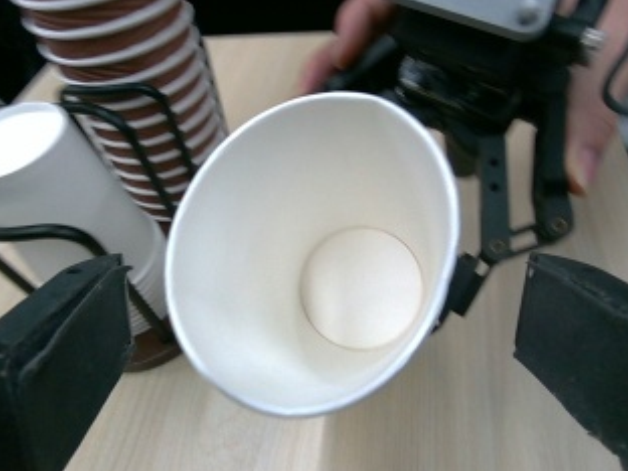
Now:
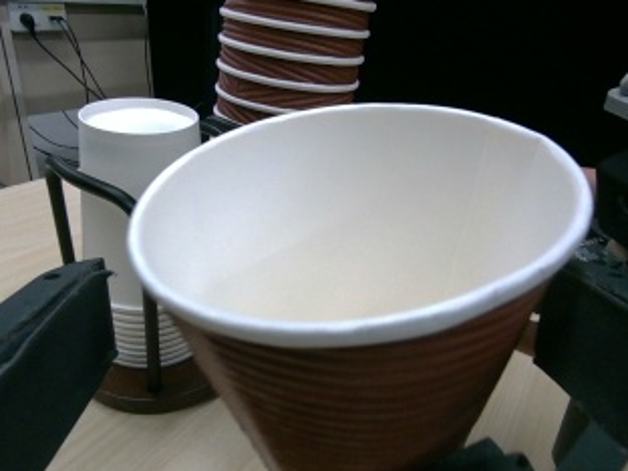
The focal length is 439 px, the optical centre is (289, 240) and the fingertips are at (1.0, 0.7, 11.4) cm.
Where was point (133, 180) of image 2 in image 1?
[49, 207]
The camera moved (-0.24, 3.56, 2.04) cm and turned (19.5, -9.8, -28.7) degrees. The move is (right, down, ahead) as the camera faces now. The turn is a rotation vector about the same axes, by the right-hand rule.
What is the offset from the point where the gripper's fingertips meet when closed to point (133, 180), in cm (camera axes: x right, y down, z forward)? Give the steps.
Match in image 1: (49, 207)
Lens distortion: small
Corrected for the turn = (49, 207) rotated by (-19.5, 9.8, 28.7) degrees = (144, 263)
Parallax in y = 263 − 180 = 83 px
Pixels from centre = 263 − 240 = 23 px
Depth = (focal length × move down − pixels from centre × move ahead) / parallax = (439 × 3.56 − 23 × 2.04) / 83 = (1562.84 − 46.92) / 83 = 1515.92 / 83 = 18.3 cm
Right of the camera = (x − centre x) × depth / focal length = (133 − 289) × 18.3 / 439 = -6.5 cm
Down from the camera = (y − centre y) × depth / focal length = (180 − 240) × 18.3 / 439 = -2.5 cm
Offset = (right, down, depth) − fingertips = (-6.5, -2.5, 18.3) − (1.0, 0.7, 11.4) = (-7.5, -3.2, 6.9) cm
If I closed now, would that point be between the fingertips? no
